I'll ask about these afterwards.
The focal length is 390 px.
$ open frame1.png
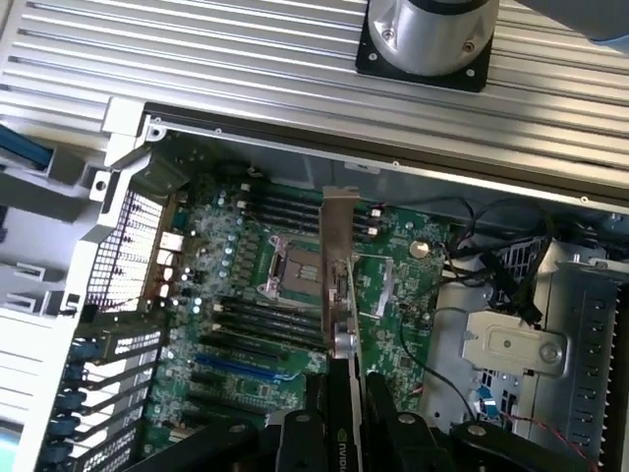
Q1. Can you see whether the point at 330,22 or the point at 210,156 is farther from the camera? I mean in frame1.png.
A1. the point at 330,22

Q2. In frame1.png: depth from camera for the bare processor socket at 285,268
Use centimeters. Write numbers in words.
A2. forty-three centimetres

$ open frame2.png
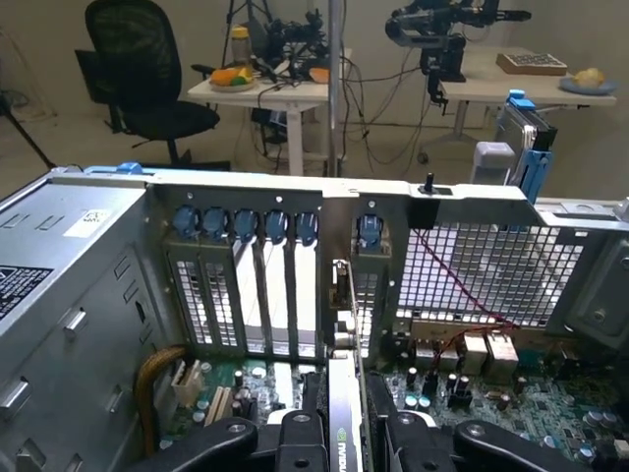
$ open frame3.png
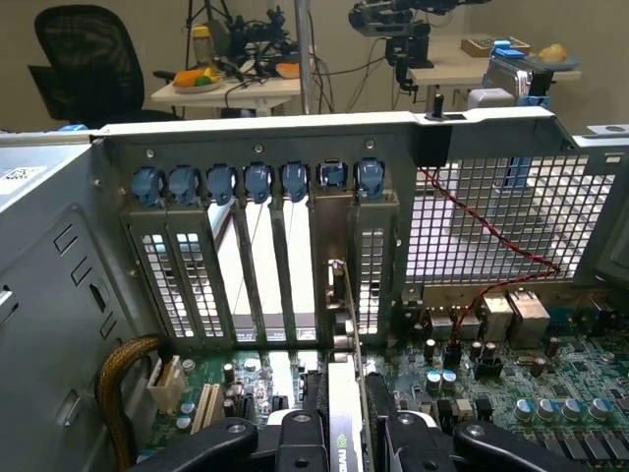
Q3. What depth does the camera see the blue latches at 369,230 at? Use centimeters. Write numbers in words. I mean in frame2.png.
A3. twenty-four centimetres

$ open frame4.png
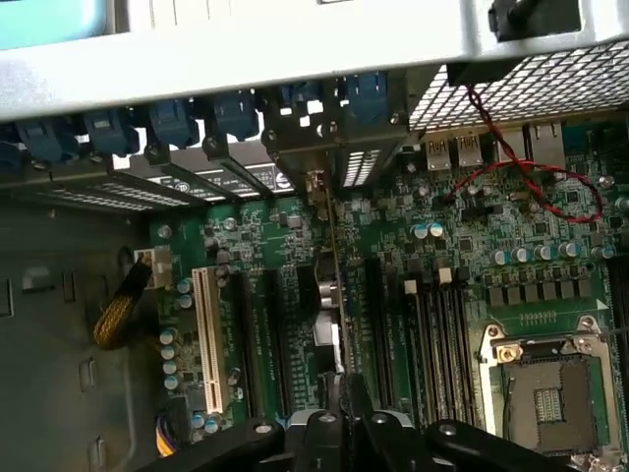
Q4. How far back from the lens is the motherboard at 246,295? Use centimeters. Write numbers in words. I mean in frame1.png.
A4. forty-three centimetres

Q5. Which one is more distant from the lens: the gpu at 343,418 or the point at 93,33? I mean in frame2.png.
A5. the point at 93,33

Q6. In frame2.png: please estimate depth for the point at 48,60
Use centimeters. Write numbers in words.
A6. three hundred twenty-three centimetres

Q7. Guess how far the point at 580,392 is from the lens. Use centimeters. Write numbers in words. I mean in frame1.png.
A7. thirty-two centimetres

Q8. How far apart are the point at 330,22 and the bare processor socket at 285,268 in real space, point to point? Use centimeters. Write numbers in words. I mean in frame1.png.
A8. thirty-two centimetres

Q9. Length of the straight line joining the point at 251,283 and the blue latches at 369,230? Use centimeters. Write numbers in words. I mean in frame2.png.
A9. twenty centimetres

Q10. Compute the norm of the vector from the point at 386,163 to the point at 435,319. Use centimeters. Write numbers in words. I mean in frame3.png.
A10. twelve centimetres

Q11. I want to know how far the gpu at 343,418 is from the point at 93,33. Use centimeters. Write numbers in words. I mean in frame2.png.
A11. two hundred sixty-eight centimetres

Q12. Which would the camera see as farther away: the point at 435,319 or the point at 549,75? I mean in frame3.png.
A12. the point at 549,75

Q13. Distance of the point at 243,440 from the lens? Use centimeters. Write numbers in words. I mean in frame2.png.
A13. ten centimetres

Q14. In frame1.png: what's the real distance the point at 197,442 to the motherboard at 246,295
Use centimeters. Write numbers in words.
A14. thirty-five centimetres

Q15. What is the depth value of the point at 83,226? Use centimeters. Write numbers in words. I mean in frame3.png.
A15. eighteen centimetres

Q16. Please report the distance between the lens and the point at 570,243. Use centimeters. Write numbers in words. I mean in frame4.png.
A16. twenty-two centimetres

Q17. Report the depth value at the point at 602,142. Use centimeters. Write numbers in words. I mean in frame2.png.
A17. one hundred seventy-three centimetres

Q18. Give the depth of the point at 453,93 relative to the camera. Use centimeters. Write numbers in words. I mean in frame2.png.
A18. one hundred fifty-three centimetres

